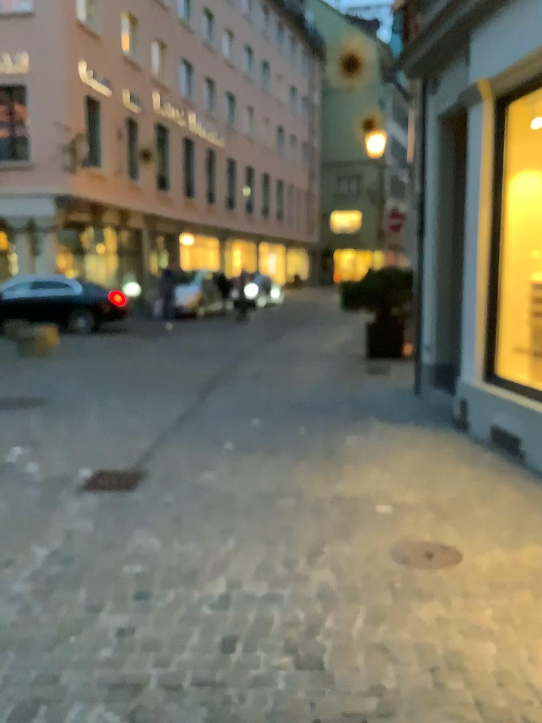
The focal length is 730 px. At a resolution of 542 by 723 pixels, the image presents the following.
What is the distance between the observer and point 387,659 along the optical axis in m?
2.48

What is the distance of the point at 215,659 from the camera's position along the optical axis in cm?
250

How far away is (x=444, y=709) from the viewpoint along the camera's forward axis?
218 centimetres

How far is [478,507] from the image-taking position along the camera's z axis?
4.09 meters

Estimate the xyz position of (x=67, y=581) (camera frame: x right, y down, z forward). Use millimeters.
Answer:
(-900, 970, 3201)

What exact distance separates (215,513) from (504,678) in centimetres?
207

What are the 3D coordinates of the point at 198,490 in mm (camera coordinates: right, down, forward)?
(-456, 808, 4577)

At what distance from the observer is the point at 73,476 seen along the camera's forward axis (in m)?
4.88

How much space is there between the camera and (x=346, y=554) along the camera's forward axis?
11.3 ft

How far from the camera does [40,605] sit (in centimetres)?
297

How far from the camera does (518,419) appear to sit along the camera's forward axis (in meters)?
5.00

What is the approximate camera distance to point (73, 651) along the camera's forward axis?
258 cm

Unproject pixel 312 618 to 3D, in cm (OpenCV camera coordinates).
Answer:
(16, 98, 279)
